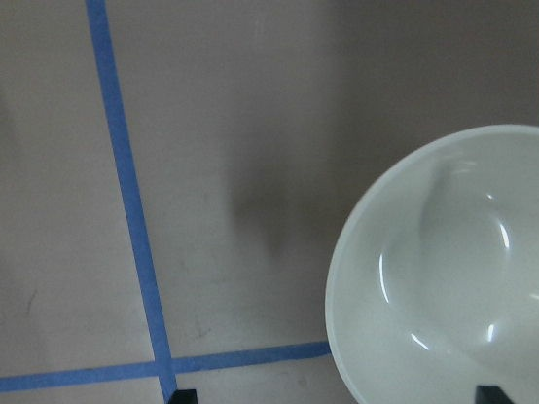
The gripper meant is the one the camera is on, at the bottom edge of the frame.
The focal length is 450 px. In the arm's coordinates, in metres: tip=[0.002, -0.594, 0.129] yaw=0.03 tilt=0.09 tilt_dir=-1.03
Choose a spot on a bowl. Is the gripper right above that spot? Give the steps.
Bowl: pixel (467, 275)
Spot straight below the gripper: (312, 298)
Gap right in the image ≈ 0.091 m
Gap up in the image ≈ 0.011 m
Image right, in the arm's axes = (cos(yaw), sin(yaw)) = (cos(0.03), sin(0.03)) = (1.000, 0.030)
Image up, in the arm's axes = (-sin(yaw), cos(yaw)) = (-0.030, 1.000)
Move = gap right × image right + gap up × image up = 0.091 × (1.000, 0.030) + 0.011 × (-0.030, 1.000) = (0.091, 0.014) m
New position = tip + move = (0.002, -0.594) + (0.091, 0.014) = (0.093, -0.580) m
Length of the move = √(0.091² + 0.014²) = 0.092 m
Lined up (within 0.02 m)? 0.092 ≥ 0.02, so no
